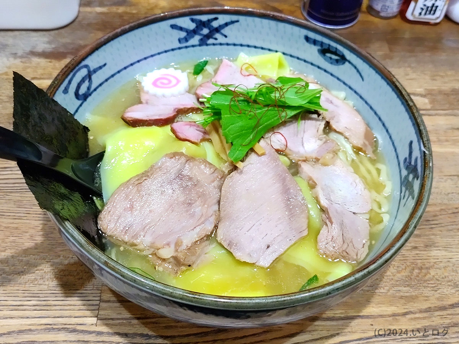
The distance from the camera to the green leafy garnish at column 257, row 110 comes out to 32.3 cm.
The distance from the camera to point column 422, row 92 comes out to 40.6 cm.
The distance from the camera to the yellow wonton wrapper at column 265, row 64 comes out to 36.3 cm.
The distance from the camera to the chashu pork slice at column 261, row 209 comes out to 29.8 cm.
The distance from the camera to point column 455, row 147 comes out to 36.7 cm.
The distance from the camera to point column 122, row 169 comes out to 31.0 cm.
